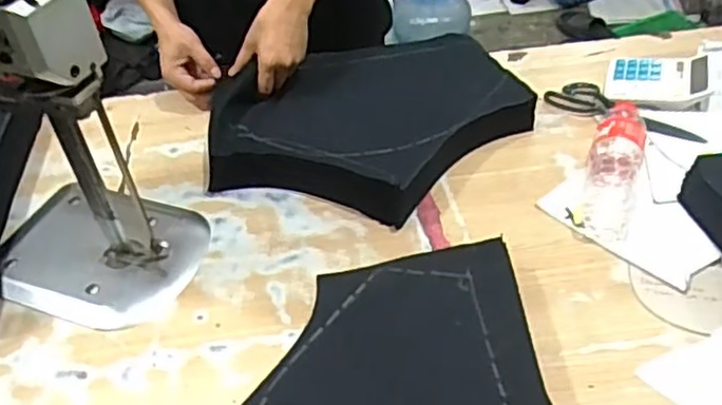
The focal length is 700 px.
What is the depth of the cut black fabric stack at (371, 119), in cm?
97.0
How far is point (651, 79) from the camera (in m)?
1.014
